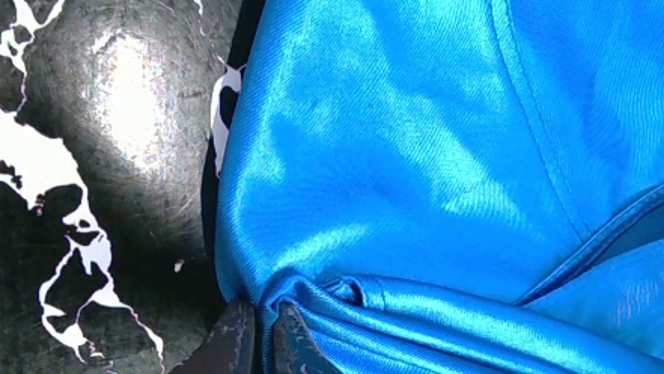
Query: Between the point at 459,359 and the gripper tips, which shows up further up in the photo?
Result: the gripper tips
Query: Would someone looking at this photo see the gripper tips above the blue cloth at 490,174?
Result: no
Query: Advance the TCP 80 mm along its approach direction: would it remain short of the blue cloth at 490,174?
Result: no
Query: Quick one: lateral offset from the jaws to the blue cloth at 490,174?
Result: right by 64 mm
